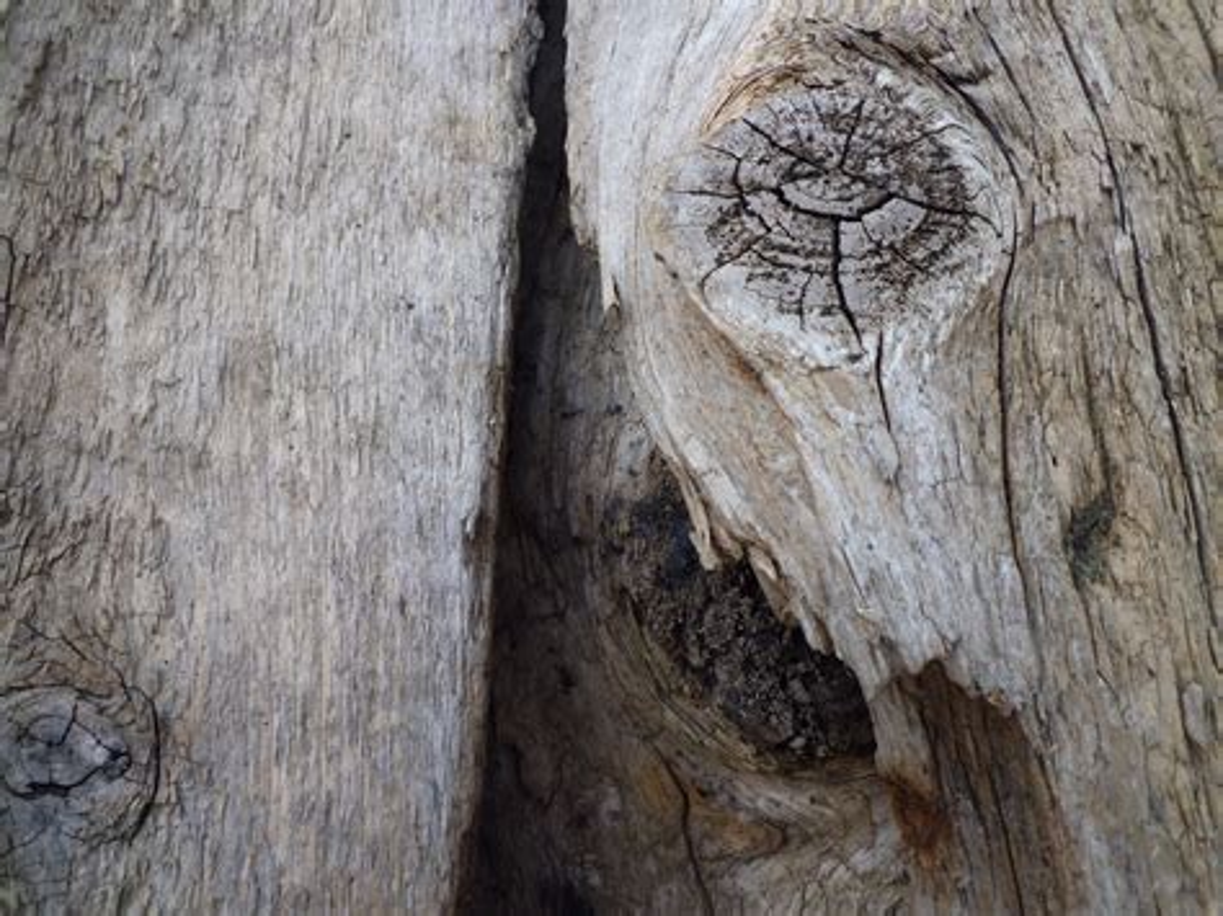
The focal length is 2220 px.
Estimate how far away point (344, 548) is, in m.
0.414
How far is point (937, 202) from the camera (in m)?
0.381
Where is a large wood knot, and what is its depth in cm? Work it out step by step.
Position in the image: (837, 207)
Opposite edges: (664, 246), (1004, 174)
Apparent span = √((1004 − 664)² + (246 − 174)²) = 348 px
Actual span ≈ 6.0 cm
Depth = focal length × actual span ÷ apparent span = 2220 × 6.0 ÷ 348 = 38.3 cm
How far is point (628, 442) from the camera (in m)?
0.434
